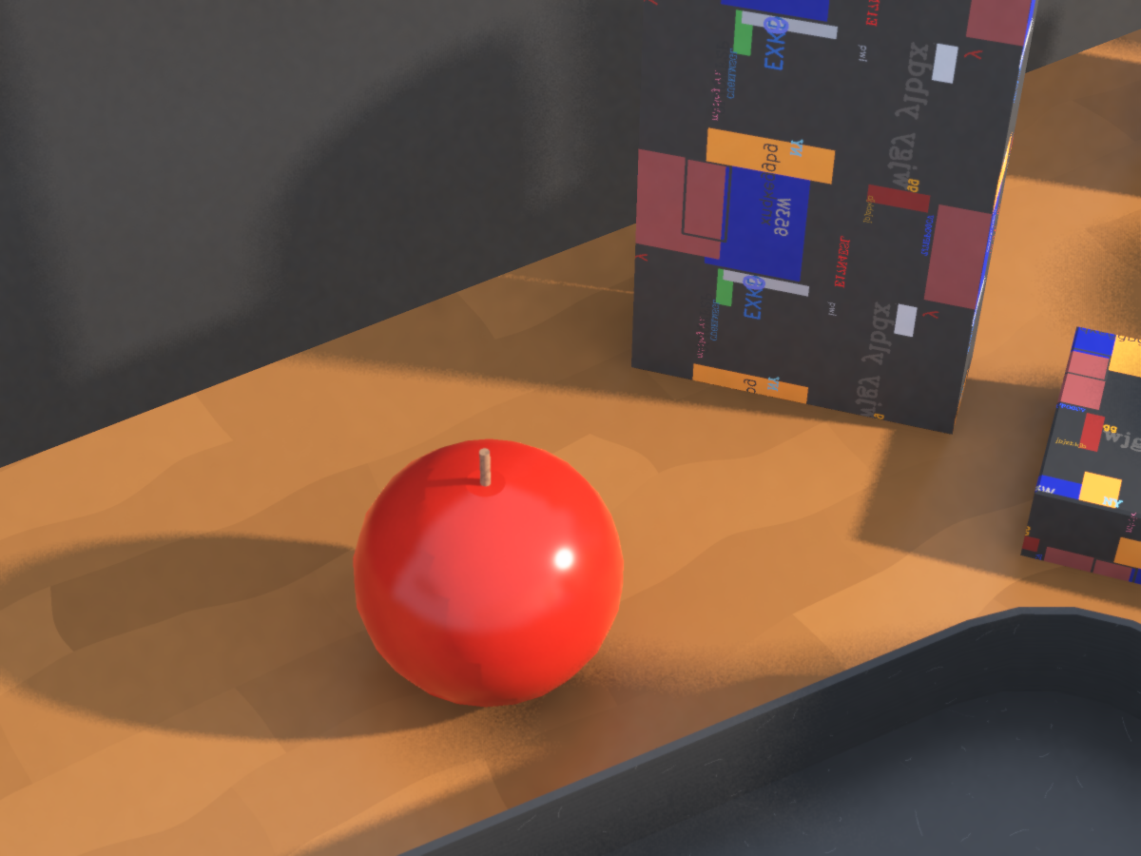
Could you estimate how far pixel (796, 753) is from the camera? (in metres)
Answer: approx. 0.489 meters
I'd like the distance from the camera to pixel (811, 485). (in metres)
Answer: approx. 0.573 meters
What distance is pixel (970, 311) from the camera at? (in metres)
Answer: approx. 0.556 meters
